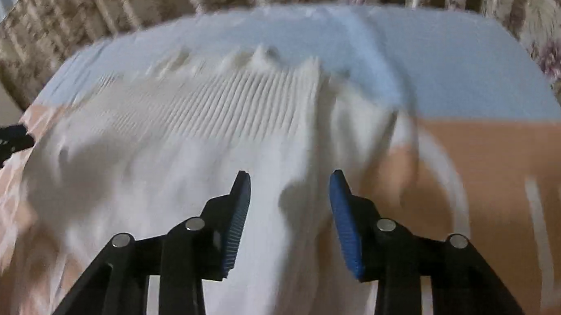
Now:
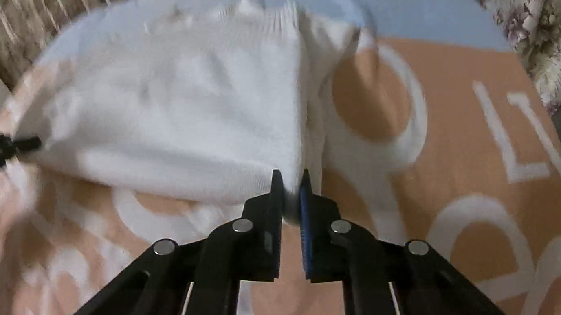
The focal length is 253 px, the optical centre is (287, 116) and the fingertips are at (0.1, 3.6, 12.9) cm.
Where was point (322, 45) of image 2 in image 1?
[343, 145]
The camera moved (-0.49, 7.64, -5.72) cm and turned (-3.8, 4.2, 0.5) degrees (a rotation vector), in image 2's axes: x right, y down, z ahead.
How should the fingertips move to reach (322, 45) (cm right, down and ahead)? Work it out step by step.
Match in image 1: (343, 145)
Lens distortion: small
With the camera's turn undone = (343, 145) rotated by (3.8, -4.2, -0.5) degrees = (324, 127)
Shift in y = 127 − 45 = 82 px
Pixels from centre = 127 − 116 = 11 px
Depth = (focal length × move down − pixels from centre × move ahead) / shift = (253 × 7.64 − 11 × (-5.72)) / 82 = (1932.92 − (-62.92)) / 82 = 1995.84 / 82 = 24.3 cm
Right of the camera ≈ 3.5 cm
Down from the camera ≈ -7.0 cm
Offset = (right, down, depth) − fingertips = (3.5, -7.0, 24.3) − (0.1, 3.6, 12.9) = (3.4, -10.6, 11.4) cm
If I closed now, would that point be between the fingertips? no
